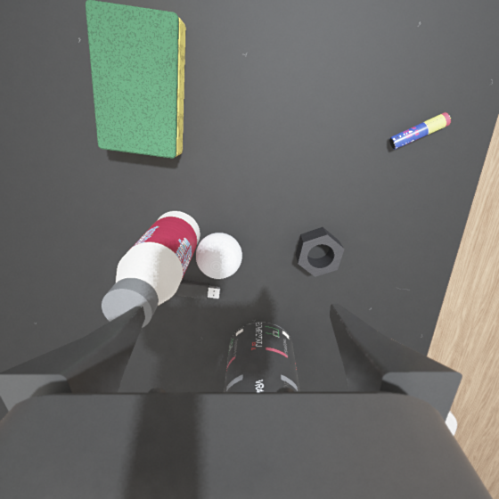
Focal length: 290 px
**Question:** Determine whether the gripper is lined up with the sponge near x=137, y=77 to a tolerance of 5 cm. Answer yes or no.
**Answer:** no

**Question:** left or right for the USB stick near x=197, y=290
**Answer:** left

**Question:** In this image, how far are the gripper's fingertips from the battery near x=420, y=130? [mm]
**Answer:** ~212 mm

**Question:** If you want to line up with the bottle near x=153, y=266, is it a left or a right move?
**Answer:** left

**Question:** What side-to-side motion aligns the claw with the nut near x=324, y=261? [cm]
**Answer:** 7.8 cm right

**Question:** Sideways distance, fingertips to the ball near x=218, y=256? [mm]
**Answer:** 22 mm left

